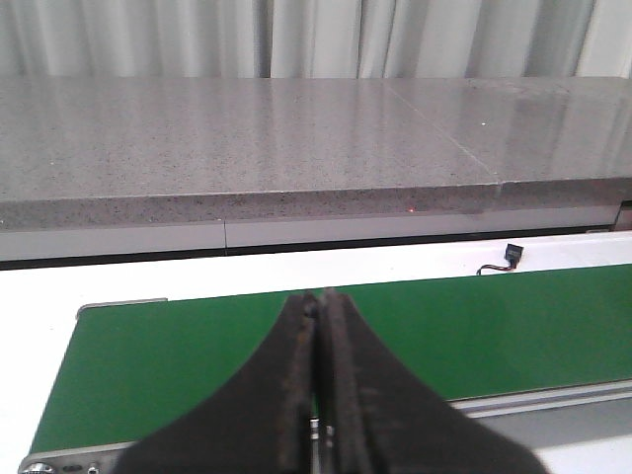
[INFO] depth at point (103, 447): 32.1 cm
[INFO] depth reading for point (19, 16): 104.9 cm
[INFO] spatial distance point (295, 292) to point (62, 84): 84.3 cm
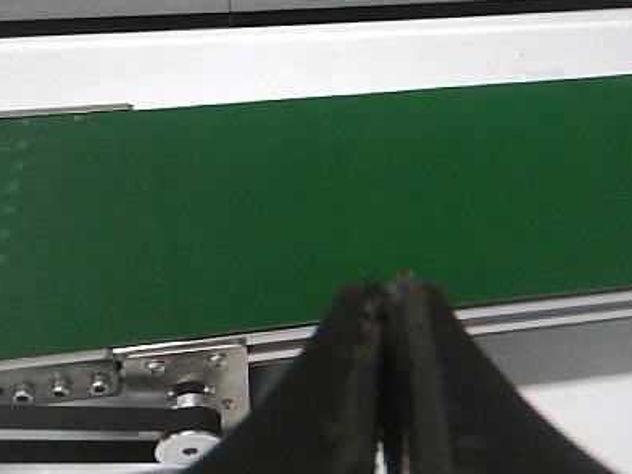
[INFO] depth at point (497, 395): 7.8 cm
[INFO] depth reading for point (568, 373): 39.7 cm
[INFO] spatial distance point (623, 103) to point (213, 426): 27.5 cm
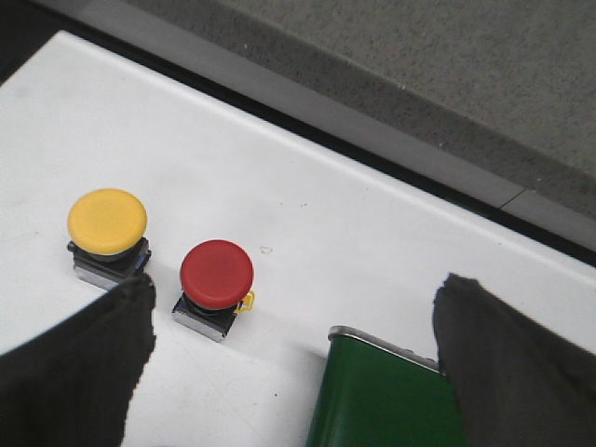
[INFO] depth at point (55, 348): 7.7 cm
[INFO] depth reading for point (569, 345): 8.1 cm
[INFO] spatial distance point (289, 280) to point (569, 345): 25.4 cm
